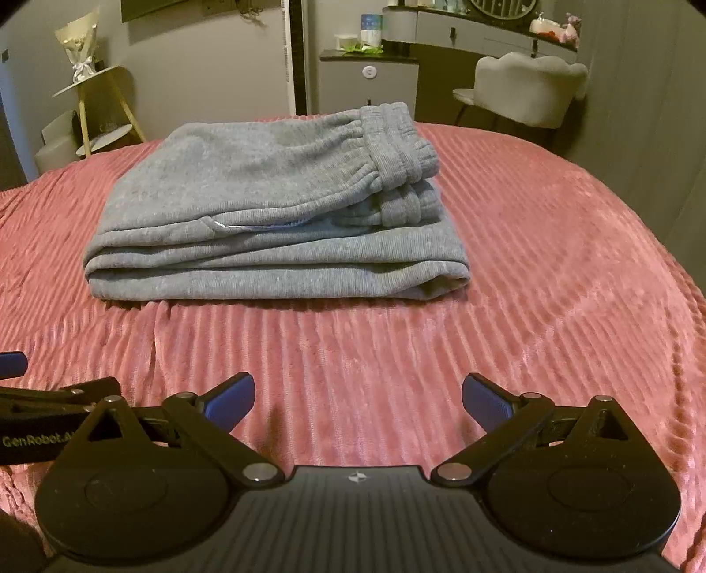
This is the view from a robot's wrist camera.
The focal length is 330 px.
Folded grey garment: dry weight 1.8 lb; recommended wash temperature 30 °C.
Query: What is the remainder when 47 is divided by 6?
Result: The remainder is 5.
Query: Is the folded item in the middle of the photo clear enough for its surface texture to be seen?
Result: Yes, it is reasonably sharp, and its fabric texture is visible.
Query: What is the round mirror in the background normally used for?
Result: It is normally used for viewing one's own reflection, for example while grooming.
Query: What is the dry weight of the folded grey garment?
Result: The dry weight of the folded grey garment is 1.8 lb.
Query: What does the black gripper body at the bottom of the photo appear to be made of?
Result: Mostly black plastic
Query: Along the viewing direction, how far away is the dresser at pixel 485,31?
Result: roughly 86.4 centimetres
